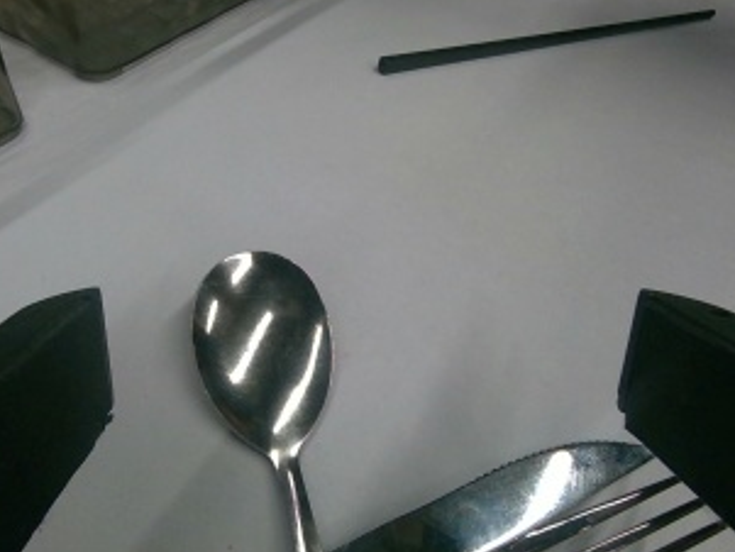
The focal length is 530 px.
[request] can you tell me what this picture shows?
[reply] a gripper's two dark fingers are open over a pale surface with some shiny metal cutlery, a thin dark stick and part of a see-through container.
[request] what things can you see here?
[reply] spoon, knife, fork, dark stick, clear containers, gripper fingers
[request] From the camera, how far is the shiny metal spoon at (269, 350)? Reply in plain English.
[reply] I'd say 13 cm.
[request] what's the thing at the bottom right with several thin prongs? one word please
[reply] fork
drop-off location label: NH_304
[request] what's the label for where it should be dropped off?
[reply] NH_304
